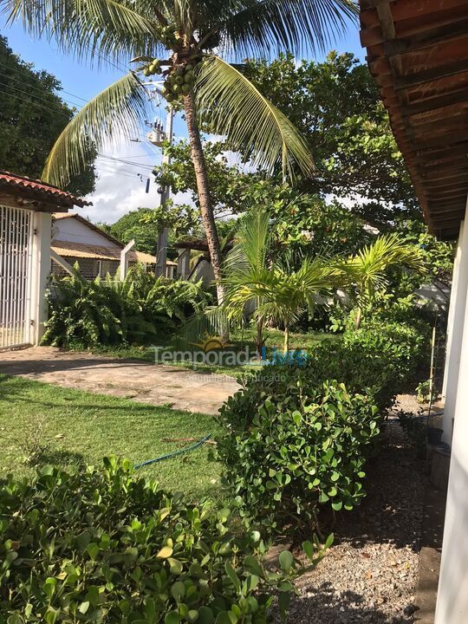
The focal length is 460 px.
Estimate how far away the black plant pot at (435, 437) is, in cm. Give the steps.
Opposite edges: (434, 427), (434, 446)
Physical size ~ 17.5 cm
Size in pixels = 446 - 427 = 19 px
Depth = focal length * physical size / size in pixels = 460 * 17.5 / 19 = 423.7 cm
